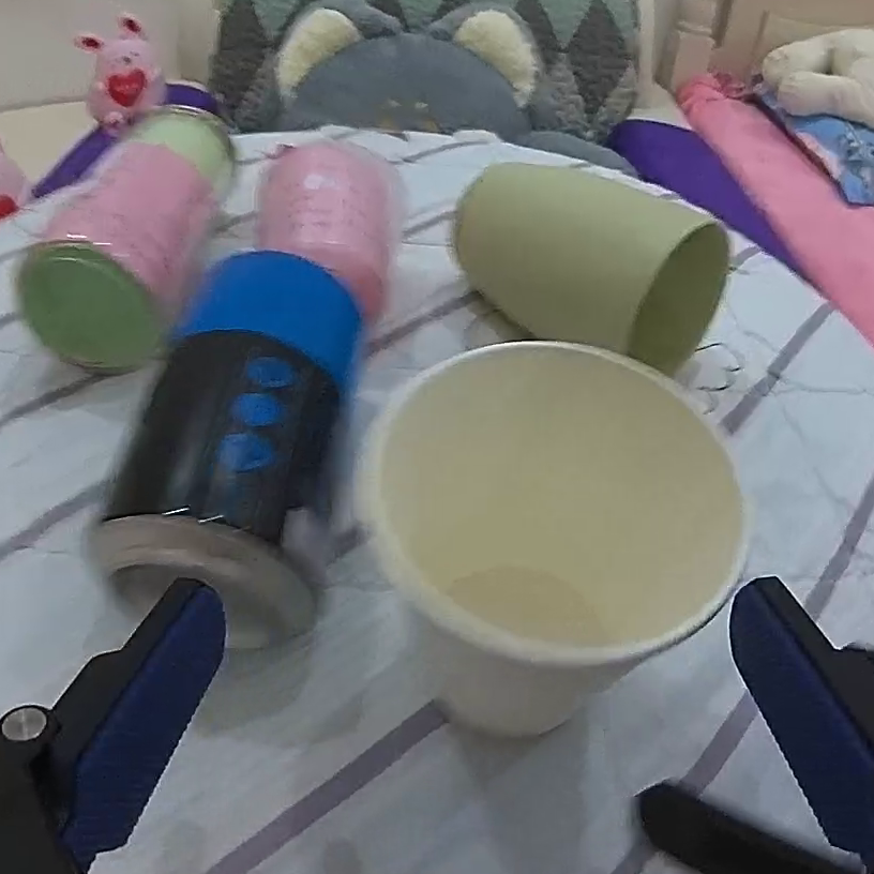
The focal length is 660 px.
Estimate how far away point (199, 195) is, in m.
0.269
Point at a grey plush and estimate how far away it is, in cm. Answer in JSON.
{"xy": [403, 81], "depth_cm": 80.1}
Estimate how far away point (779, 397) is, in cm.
27.1
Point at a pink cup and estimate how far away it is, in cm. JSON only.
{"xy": [328, 221], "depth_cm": 23.9}
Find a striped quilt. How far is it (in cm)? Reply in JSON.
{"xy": [487, 850], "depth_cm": 13.7}
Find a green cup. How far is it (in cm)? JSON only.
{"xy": [594, 267], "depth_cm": 22.6}
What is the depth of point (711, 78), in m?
1.066
